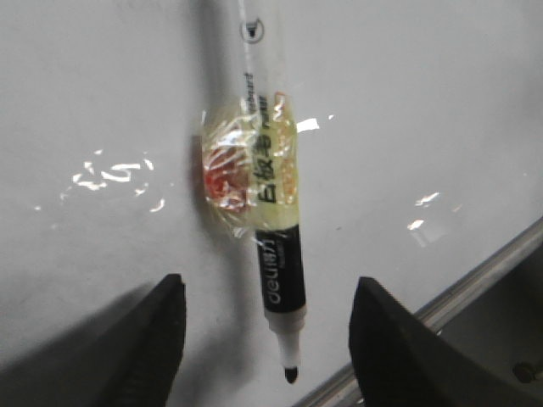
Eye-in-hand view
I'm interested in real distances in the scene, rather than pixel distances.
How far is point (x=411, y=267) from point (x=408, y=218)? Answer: 2.8 centimetres
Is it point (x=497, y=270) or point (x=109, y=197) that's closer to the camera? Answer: point (x=109, y=197)
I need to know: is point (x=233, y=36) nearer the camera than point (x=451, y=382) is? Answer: no
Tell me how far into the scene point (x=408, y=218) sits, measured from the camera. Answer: 21.3 centimetres
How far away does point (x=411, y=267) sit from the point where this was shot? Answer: 22.1 centimetres
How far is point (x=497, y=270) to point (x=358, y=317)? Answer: 20.9 centimetres
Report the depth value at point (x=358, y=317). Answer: 10.7 centimetres
